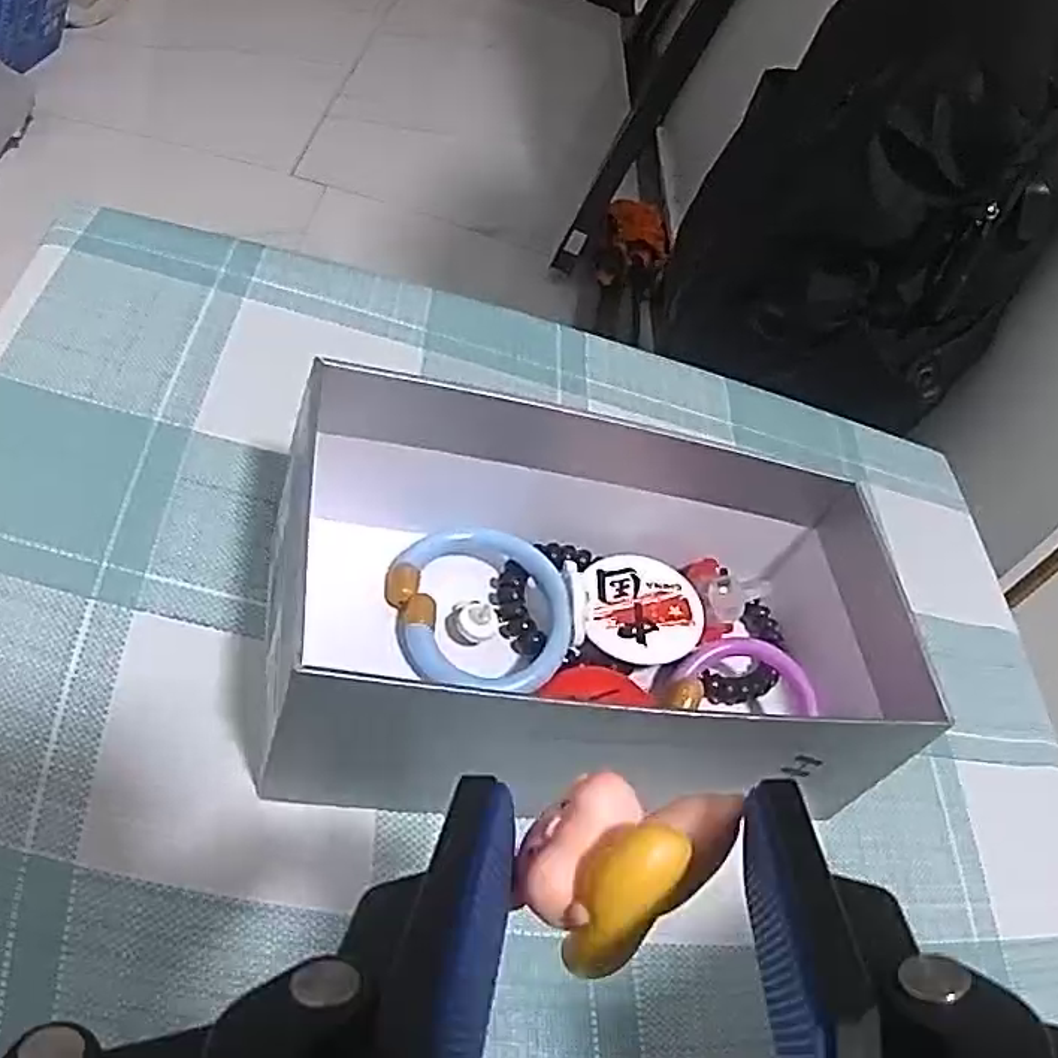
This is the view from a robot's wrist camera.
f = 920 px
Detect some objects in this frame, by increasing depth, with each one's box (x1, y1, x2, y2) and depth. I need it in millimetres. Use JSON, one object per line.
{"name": "blue ring", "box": [392, 529, 574, 693], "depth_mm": 253}
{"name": "gray box", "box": [256, 360, 947, 814], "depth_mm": 258}
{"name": "red round trinket", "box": [536, 663, 655, 707], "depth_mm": 269}
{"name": "white round badge", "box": [577, 554, 704, 666], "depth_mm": 290}

